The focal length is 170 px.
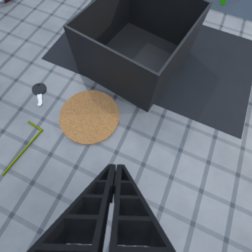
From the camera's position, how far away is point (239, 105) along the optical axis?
0.266m

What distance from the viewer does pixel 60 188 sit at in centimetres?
21.1

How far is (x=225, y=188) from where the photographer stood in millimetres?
217

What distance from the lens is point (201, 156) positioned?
23.3 cm

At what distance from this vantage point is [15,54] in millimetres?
295

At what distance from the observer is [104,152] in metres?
0.231

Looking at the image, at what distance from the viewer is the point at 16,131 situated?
0.239m

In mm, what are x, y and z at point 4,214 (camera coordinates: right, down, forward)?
(-145, 106, 198)

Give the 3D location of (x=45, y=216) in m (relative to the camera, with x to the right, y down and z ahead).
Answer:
(-0.096, 0.108, 0.199)

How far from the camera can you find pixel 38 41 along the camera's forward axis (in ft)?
1.009

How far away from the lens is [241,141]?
24.3cm

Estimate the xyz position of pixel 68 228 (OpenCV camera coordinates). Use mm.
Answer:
(-29, 51, 83)
